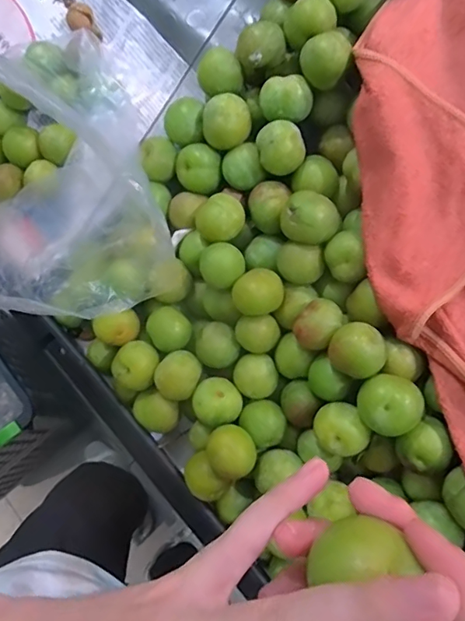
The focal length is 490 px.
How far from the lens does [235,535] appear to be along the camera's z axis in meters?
0.194

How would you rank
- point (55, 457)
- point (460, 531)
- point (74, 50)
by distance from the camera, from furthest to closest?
point (55, 457) → point (74, 50) → point (460, 531)

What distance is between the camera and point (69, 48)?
49.2cm

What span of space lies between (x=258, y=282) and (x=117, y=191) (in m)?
0.167

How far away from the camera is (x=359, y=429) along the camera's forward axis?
356 mm

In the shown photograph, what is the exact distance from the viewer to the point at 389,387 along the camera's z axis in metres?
0.333

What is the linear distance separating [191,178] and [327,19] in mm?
158

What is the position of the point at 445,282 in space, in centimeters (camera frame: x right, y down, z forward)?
(14.5, -1.9, 33.6)

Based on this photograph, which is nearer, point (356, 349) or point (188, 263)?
point (356, 349)

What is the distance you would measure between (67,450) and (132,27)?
107.5 centimetres

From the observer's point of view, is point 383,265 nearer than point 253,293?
Yes

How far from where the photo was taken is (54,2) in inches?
21.51

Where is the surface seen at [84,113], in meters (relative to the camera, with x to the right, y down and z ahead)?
(-0.142, -0.189, 0.474)

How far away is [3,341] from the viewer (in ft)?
3.316

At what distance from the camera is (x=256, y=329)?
1.279 ft

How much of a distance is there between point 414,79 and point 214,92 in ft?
0.510

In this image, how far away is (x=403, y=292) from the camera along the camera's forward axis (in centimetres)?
33.7

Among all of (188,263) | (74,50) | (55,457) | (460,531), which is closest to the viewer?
(460,531)

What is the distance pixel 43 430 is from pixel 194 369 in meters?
0.729

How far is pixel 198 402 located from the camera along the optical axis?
1.285ft

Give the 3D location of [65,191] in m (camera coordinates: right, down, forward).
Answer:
(-0.160, -0.114, 0.476)

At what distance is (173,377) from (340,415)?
133 mm

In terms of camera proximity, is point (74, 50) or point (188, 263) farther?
point (74, 50)
